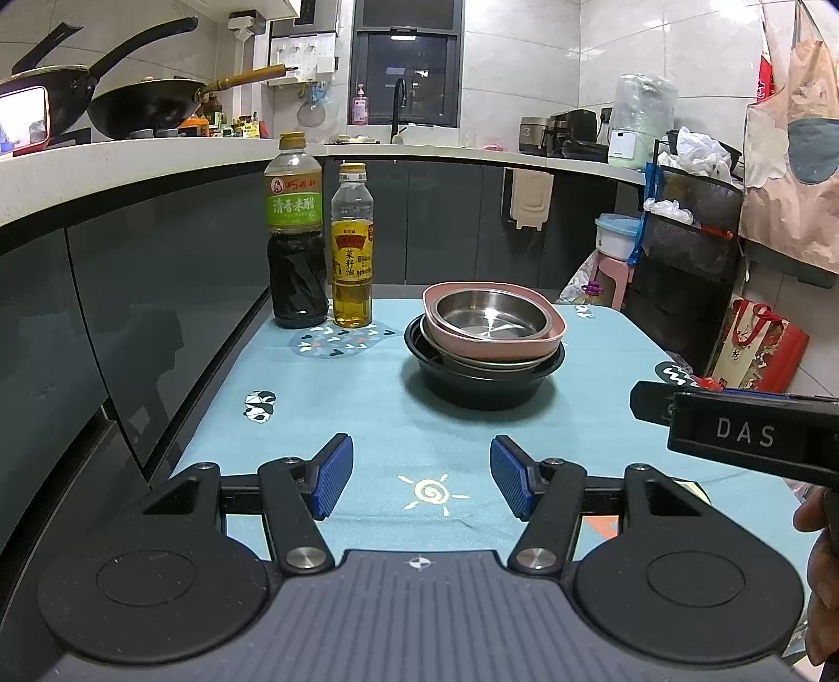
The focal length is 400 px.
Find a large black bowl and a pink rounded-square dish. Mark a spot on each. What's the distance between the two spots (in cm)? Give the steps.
Large black bowl: pixel (476, 389), depth: about 35.2 cm
Pink rounded-square dish: pixel (467, 347), depth: about 33.8 cm
Offset across the image: about 3.9 cm
Depth offset = 35.2 - 33.8 = 1.4 cm
Total distance = sqrt(offset across the image^2 + depth offset^2) = sqrt(3.9^2 + 1.4^2) = 4.1 cm
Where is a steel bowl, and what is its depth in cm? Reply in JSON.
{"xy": [476, 313], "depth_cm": 42.7}
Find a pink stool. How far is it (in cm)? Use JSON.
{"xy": [613, 268], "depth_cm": 128.6}
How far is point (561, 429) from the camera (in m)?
0.349
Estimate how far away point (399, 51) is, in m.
1.797
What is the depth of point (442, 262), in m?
1.818
